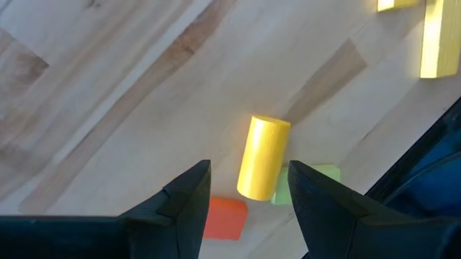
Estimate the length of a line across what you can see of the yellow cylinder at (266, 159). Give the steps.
True size ≈ 3.0 cm
Edge pixels: (243, 154), (281, 163)
Size in pixels = √((281 - 243)² + (163 - 154)²) = 39 px
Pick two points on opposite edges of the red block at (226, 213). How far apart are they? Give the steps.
True size ≈ 3.4 cm
Edge pixels: (222, 238), (230, 198)
Size in pixels = √((230 - 222)² + (238 - 198)²) = 41 px
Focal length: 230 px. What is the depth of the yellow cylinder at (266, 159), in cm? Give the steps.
Distance = focal length · true size / size in pixels = 230 · 3.0 / 39 = 17.7 cm
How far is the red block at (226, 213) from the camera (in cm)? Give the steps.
Distance = focal length · true size / size in pixels = 230 · 3.4 / 41 = 19.1 cm
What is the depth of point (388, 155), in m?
0.234
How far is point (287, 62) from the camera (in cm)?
18.6
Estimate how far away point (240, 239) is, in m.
0.222
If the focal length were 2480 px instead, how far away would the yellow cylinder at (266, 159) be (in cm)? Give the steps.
Distance = focal length · true size / size in pixels = 2480 · 3.0 / 39 = 190.8 cm
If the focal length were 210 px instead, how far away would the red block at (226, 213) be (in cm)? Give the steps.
Distance = focal length · true size / size in pixels = 210 · 3.4 / 41 = 17.4 cm
